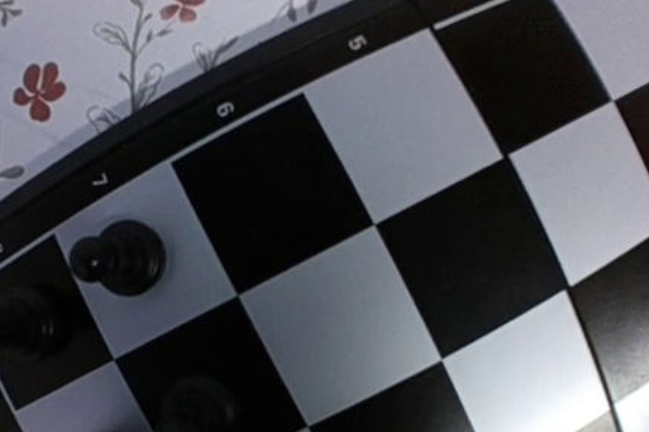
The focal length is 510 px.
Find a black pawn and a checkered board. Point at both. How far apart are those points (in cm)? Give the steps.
Black pawn: pixel (123, 258), depth ≈ 9.5 cm
Checkered board: pixel (470, 270), depth ≈ 10.2 cm
Difference in the image plane ≈ 6.9 cm
Depth difference = 10.2 - 9.5 = 0.7 cm
Total distance = √(difference in the image plane² + depth difference²) = √(6.9² + 0.7²) = 6.9 cm
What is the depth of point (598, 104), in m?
0.098
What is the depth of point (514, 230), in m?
0.101
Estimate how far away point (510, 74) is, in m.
0.100
